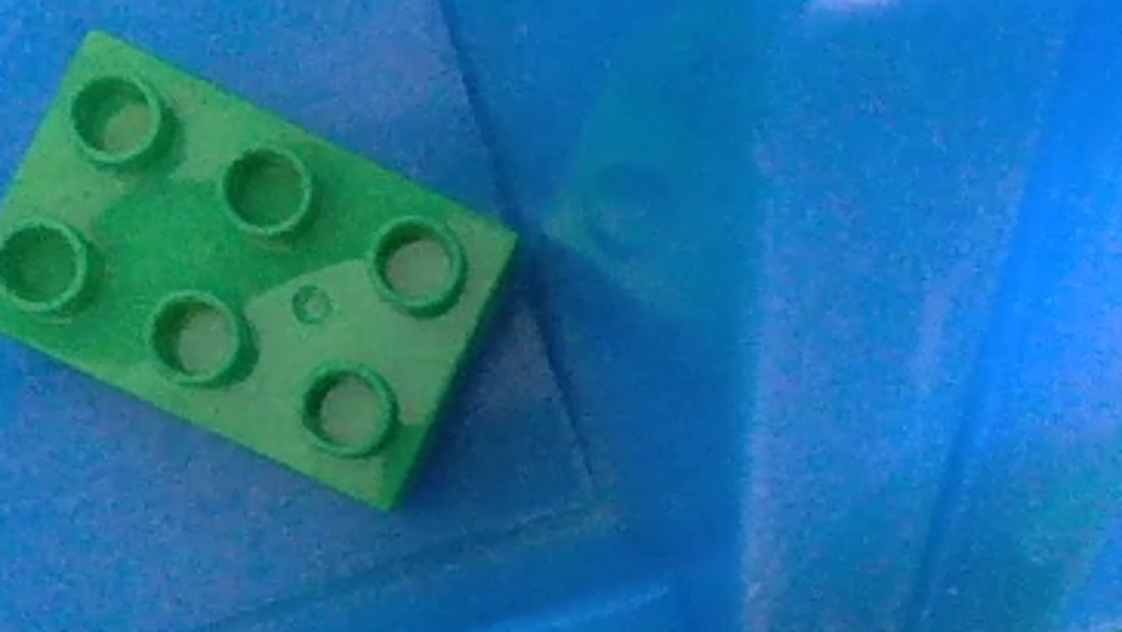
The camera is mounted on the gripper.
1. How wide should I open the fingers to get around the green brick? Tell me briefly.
Approximately 0.031 metres.
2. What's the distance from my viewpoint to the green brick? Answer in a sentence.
That's 0.120 metres.
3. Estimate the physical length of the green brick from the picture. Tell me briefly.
0.047 metres end to end.
